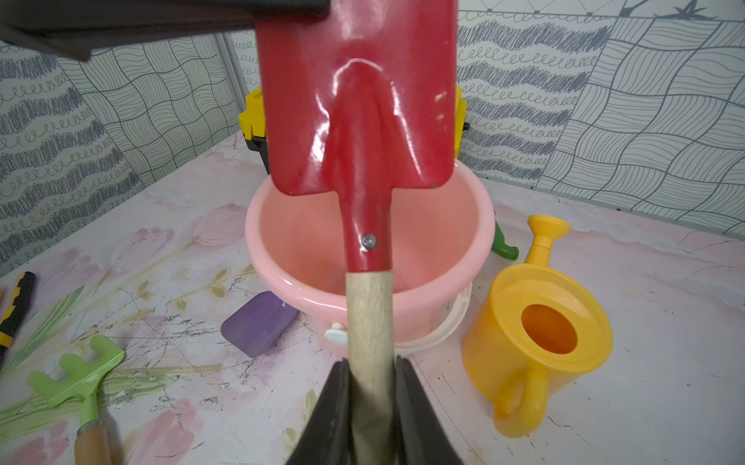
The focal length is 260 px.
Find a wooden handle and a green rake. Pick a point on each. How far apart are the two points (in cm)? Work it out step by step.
Wooden handle: at (368, 286), depth ≈ 8.6 cm
Green rake: at (78, 386), depth ≈ 30.1 cm
Difference in the image plane ≈ 36.9 cm
Depth difference = 30.1 - 8.6 = 21.5 cm
Straight-line distance = √(difference in the image plane² + depth difference²) = √(36.9² + 21.5²) = 42.7 cm
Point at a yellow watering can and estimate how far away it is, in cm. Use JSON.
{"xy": [513, 349], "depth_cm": 21.4}
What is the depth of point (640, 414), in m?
0.28
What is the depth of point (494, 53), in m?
0.45
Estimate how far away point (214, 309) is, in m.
0.37
